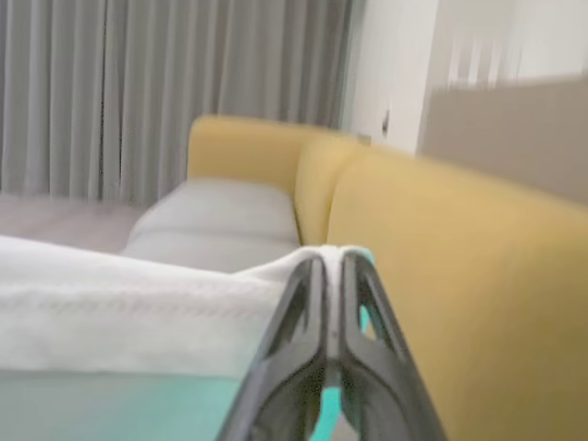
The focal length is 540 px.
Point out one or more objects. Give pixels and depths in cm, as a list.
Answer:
- rounded yellow sofa (501,319): 58.0 cm

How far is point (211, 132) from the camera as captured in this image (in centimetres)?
308.5

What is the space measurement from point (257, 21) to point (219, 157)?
114.2 centimetres

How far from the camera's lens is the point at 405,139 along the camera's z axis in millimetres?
2067

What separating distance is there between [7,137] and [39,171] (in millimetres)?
298

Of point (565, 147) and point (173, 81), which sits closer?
point (565, 147)

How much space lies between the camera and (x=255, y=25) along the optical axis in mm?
3660

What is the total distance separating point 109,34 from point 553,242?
3607 millimetres

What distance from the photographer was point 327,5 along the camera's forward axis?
3.637 metres

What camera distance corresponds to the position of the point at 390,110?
2313mm

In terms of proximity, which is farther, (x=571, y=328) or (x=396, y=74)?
(x=396, y=74)

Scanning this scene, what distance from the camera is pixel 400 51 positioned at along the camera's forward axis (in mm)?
2222

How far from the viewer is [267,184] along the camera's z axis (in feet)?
9.576

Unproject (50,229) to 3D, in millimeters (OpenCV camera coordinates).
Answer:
(-1292, 49, 2945)

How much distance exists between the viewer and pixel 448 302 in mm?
647

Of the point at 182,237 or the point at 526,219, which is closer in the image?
the point at 526,219

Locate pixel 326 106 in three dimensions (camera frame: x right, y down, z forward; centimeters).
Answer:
(23.0, -80.4, 380.7)

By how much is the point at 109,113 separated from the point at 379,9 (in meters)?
1.996
